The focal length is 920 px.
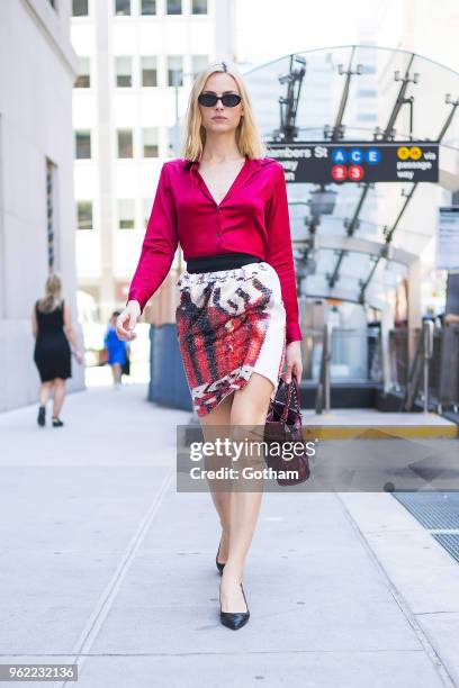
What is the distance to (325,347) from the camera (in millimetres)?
11977

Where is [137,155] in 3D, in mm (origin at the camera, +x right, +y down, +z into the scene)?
(-4479, -9206, 44781)

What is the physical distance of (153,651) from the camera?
2.92m

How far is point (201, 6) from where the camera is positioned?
43.8m

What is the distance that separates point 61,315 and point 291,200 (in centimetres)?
648

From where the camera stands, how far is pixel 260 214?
336 cm

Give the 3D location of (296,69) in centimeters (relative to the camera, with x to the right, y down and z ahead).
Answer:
(87, -358, 1194)

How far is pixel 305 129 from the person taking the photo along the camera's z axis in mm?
12492

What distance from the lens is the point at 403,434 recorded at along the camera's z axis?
26.8 feet

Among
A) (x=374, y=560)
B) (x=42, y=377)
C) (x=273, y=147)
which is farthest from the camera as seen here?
(x=273, y=147)

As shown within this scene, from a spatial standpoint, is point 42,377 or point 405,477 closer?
point 405,477

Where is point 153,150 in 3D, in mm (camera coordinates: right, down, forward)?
(-3710, -9481, 44781)

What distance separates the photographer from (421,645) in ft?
9.68

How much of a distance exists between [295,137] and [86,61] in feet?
116

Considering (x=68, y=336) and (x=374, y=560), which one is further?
(x=68, y=336)

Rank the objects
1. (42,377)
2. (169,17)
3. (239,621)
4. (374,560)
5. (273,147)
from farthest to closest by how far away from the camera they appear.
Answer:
(169,17), (273,147), (42,377), (374,560), (239,621)

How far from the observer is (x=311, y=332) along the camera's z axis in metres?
16.0

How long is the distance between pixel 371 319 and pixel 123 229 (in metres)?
24.1

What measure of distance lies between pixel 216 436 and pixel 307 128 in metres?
9.68

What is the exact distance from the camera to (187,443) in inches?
312

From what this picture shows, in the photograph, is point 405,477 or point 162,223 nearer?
point 162,223

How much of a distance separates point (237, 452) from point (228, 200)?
0.92m

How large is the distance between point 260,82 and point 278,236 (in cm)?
905
